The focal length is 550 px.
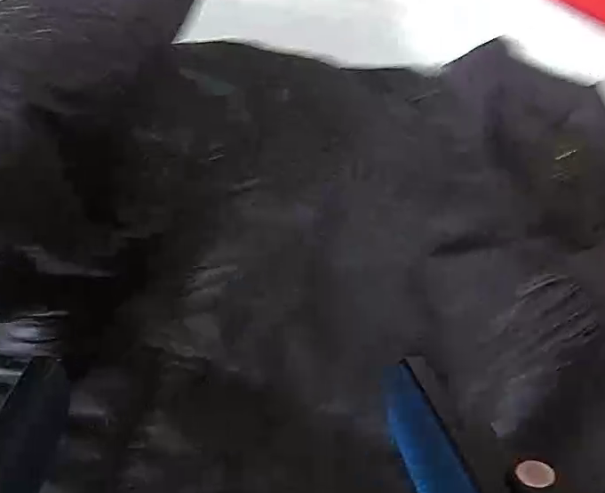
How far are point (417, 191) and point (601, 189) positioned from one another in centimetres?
13.2

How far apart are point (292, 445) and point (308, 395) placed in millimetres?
21

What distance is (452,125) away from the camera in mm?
297

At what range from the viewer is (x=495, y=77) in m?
0.327

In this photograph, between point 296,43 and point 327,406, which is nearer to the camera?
point 327,406

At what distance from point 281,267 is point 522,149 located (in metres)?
0.170

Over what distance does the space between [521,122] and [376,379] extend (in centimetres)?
19.5

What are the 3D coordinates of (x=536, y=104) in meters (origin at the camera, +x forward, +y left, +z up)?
(0.320, -0.152, 0.088)

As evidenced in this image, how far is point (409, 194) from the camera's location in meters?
0.260

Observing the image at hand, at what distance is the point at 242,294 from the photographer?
206 mm

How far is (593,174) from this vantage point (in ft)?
0.981

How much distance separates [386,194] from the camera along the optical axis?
256 millimetres

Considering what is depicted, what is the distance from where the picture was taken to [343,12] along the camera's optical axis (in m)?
0.374

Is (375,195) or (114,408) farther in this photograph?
(375,195)

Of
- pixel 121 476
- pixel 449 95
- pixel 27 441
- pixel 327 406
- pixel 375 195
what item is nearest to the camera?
pixel 27 441

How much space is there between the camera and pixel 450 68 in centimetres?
32.9

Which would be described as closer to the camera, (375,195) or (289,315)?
(289,315)

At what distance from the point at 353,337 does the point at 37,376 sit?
13.8cm

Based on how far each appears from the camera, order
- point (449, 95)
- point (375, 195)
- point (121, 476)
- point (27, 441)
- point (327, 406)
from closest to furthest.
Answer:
point (27, 441), point (121, 476), point (327, 406), point (375, 195), point (449, 95)

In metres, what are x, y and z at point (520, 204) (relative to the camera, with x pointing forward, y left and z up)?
(0.271, -0.115, 0.021)

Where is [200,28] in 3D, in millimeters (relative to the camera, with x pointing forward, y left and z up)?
(326, 63, 140)

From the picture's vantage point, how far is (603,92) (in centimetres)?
35.8

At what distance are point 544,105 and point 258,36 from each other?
0.628 feet
